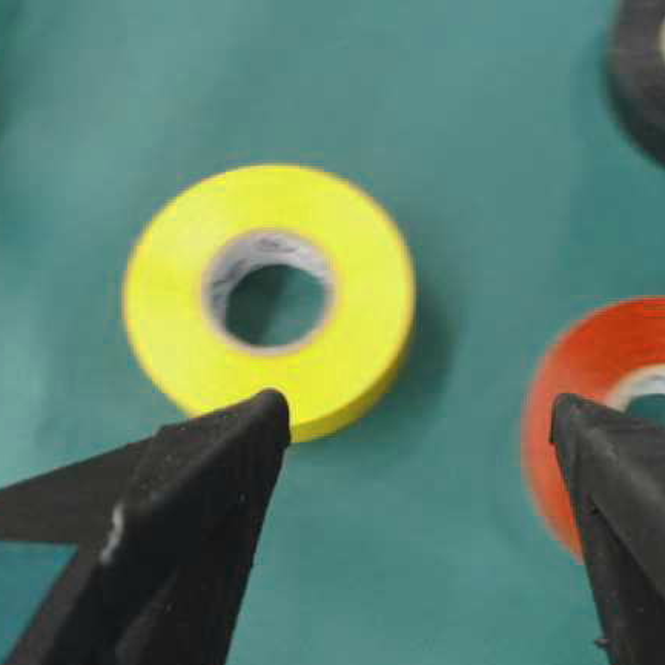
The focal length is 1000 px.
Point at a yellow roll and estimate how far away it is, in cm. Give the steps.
Pixel: (251, 218)
Edge pixels: (129, 261), (409, 330)
Size in the image = sqrt((409 - 129)^2 + (330 - 261)^2) = 288 px
Real size ≈ 7.6 cm
Depth = focal length * real size / size in the image = 1000 * 7.6 / 288 = 26.4 cm
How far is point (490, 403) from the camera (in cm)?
26.8
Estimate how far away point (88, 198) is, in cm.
28.6
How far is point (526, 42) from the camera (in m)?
0.31
